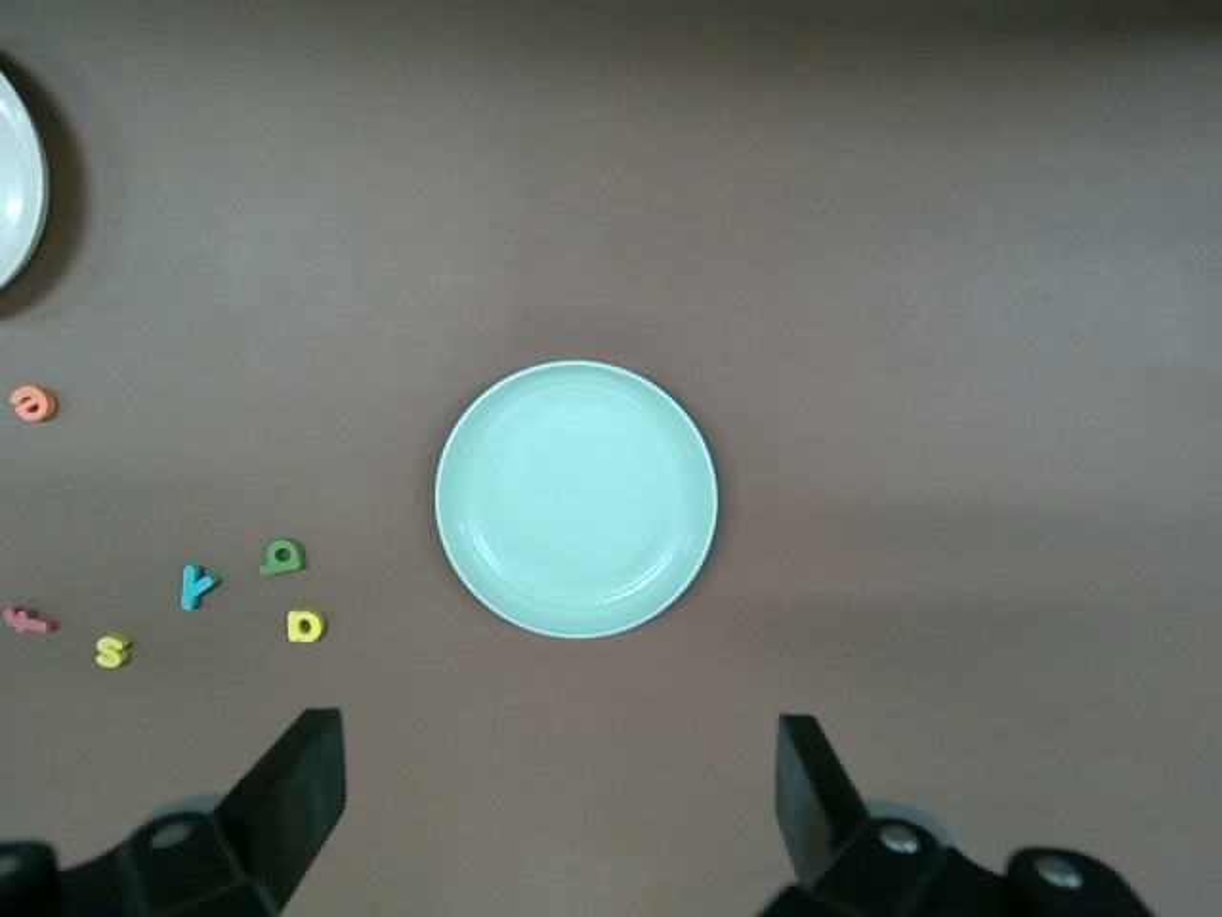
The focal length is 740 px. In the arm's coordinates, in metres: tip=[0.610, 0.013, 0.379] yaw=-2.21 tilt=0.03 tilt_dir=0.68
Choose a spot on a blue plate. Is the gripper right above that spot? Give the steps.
Blue plate: pixel (575, 476)
Where the gripper would land: (611, 487)
Offset right in the picture: about -0.026 m
Offset up in the picture: about 0.008 m
Picture right, in the arm's axes = (cos(yaw), sin(yaw)) = (cos(-2.21), sin(-2.21)) = (-0.597, -0.803)
Picture up, in the arm's axes = (-sin(yaw), cos(yaw)) = (0.803, -0.597)
Move = offset right * picture right + offset up * picture up = -0.026 * (-0.597, -0.803) + 0.008 * (0.803, -0.597) = (0.022, 0.016) m
Goal = tip + move = (0.610, 0.013) + (0.022, 0.016) = (0.632, 0.029) m
Length of the move = sqrt(0.022^2 + 0.016^2) = 0.027 m
Lined up (within 0.02 m)? 0.027 >= 0.02, so no
